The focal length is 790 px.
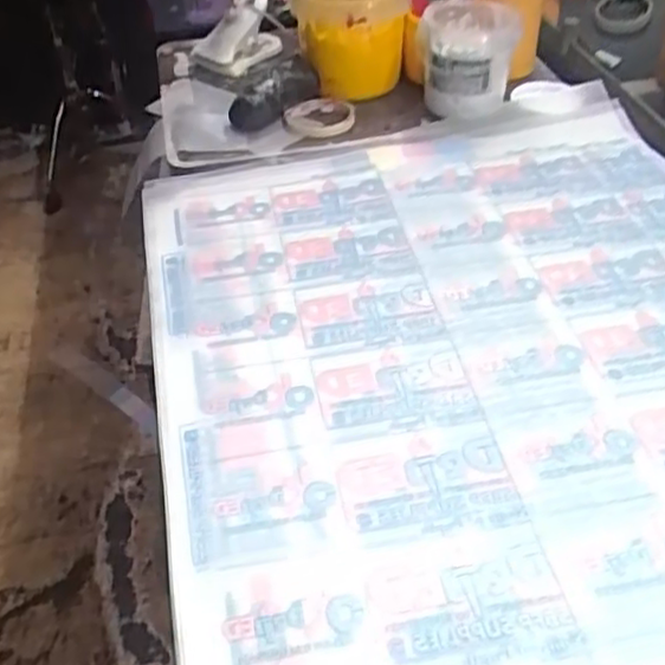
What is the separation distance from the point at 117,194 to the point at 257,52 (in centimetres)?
167.9

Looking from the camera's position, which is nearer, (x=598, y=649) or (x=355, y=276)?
(x=598, y=649)

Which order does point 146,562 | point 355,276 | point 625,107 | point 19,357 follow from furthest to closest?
point 19,357
point 146,562
point 625,107
point 355,276

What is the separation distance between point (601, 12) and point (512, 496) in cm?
105.5

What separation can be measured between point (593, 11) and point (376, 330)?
2.978 ft

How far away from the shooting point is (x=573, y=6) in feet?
4.742

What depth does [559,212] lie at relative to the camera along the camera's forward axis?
87.6 centimetres

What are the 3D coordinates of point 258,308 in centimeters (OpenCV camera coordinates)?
(-7.2, -2.4, 76.8)

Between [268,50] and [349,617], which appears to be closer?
[349,617]

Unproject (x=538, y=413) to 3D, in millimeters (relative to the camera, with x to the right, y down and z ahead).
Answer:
(172, 67, 661)

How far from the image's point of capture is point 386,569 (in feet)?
1.815

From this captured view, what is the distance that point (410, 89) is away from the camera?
1.129 m

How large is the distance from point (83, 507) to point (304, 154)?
3.145ft

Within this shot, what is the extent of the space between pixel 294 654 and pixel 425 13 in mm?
815

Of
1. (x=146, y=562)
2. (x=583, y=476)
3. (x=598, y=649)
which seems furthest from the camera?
(x=146, y=562)

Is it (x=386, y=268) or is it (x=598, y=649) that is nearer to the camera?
(x=598, y=649)

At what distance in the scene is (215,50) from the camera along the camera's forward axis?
119.8cm

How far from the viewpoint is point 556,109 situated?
3.365ft

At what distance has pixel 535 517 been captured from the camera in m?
0.582

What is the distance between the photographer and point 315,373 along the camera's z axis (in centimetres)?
70.1

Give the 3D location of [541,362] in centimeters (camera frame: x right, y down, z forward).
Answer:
(18.5, 2.7, 70.5)

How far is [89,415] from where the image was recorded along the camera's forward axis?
1.792m

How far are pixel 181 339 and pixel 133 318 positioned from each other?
1424mm
